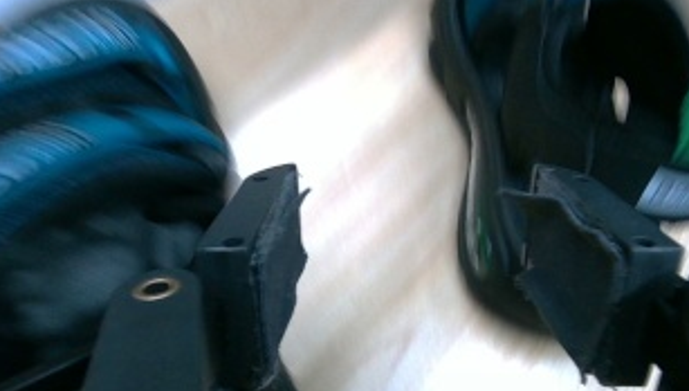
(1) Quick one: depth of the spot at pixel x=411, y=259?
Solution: Approximately 18.6 centimetres
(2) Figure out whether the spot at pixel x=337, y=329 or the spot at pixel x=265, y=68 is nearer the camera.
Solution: The spot at pixel x=337, y=329
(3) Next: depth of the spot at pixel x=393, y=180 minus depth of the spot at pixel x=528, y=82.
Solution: Approximately 4.0 centimetres
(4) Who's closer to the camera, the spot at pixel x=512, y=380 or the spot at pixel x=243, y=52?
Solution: The spot at pixel x=512, y=380
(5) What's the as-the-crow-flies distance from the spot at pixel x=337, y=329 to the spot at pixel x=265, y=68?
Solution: Approximately 12.2 centimetres
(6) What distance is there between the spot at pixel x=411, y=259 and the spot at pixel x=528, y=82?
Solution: Approximately 7.7 centimetres
